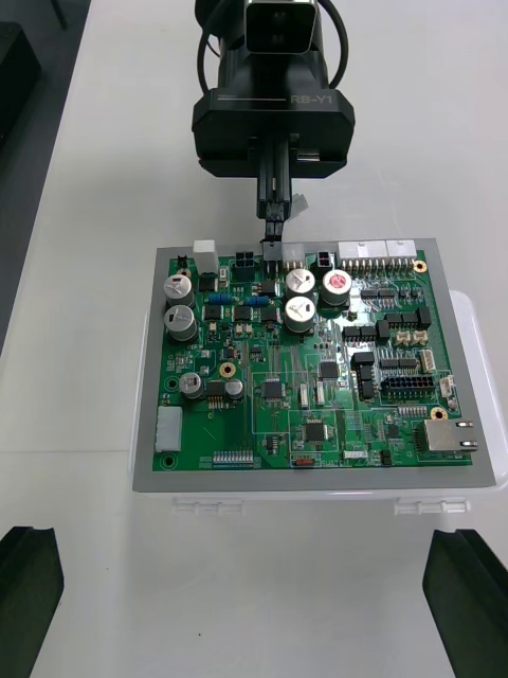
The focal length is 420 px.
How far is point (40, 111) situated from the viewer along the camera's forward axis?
172.6 centimetres

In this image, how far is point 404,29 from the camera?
0.646 metres

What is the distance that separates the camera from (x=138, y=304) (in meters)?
0.453

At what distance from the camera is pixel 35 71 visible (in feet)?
5.891

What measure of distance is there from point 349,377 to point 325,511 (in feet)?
0.569

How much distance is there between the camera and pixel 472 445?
20.9cm

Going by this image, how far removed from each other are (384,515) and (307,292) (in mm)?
223

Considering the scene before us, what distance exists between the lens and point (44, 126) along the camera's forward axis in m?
1.686

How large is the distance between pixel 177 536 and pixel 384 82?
645mm

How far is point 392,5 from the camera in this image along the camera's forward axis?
674 millimetres

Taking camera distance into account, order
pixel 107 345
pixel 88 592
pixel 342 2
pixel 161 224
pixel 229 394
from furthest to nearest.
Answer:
pixel 342 2 > pixel 161 224 > pixel 107 345 > pixel 88 592 > pixel 229 394

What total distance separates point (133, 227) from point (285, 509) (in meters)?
0.357

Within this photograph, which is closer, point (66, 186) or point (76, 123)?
point (66, 186)

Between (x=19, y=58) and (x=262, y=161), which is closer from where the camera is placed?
(x=262, y=161)

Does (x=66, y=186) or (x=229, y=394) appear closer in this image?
(x=229, y=394)

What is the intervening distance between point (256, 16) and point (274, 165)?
0.284 ft

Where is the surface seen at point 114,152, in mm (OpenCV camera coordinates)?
(-178, -252, 554)

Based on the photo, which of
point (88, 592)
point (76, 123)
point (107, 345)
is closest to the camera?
point (88, 592)

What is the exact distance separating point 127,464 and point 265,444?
202 millimetres

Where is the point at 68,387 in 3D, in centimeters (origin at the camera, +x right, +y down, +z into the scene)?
(-18.0, 4.7, 41.5)

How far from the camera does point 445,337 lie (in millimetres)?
249

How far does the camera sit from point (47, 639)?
0.326 m

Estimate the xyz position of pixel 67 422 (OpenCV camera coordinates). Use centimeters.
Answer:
(-17.5, 7.9, 40.0)
